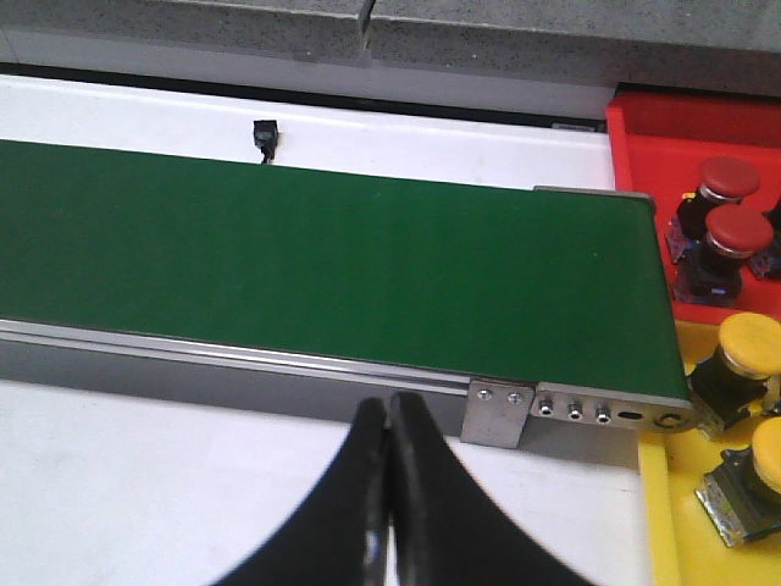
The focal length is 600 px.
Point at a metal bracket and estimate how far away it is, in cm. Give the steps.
Pixel: (497, 405)
Edge pixels: (466, 408), (526, 418)
Span in the image = √((526 − 466)² + (418 − 408)²) = 61 px
Real span ≈ 3.3 cm
Depth = focal length × real span / span in the image = 600 × 3.3 / 61 = 32.5 cm
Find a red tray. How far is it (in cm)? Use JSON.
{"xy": [663, 133], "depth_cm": 54.0}
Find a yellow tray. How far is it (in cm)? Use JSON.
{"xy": [690, 556], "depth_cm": 31.7}
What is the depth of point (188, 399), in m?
0.376
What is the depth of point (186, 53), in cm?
57.2
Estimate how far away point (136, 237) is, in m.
0.375
